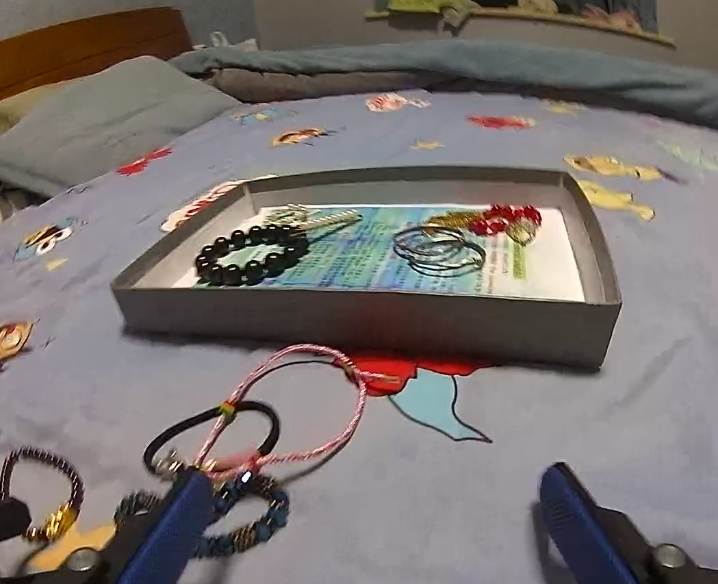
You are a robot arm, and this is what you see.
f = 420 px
camera range to point (119, 556):
6.1 centimetres
depth gap point (379, 24) vs point (78, 447):
178.9 centimetres
depth order point (467, 524) vs point (288, 283) - farther:
point (288, 283)
